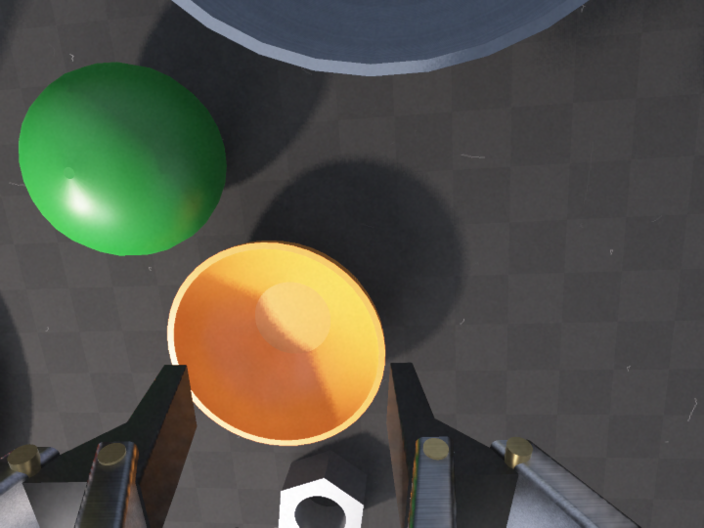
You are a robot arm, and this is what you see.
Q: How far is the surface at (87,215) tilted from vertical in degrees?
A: ~67 degrees
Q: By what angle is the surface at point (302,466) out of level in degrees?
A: ~90 degrees
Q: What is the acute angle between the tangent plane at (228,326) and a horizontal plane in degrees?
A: ~39 degrees
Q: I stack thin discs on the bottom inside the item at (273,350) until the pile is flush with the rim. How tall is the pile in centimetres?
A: ~3.2 centimeters
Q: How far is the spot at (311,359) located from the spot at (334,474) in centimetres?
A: ~5.6 centimeters
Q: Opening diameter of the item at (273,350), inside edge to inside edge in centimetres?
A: ~8.2 centimeters
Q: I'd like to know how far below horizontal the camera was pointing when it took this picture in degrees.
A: ~72 degrees
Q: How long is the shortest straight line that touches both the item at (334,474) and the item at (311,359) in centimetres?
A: ~3.0 centimeters
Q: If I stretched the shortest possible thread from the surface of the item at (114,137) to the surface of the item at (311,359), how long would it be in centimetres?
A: ~1.0 centimeters
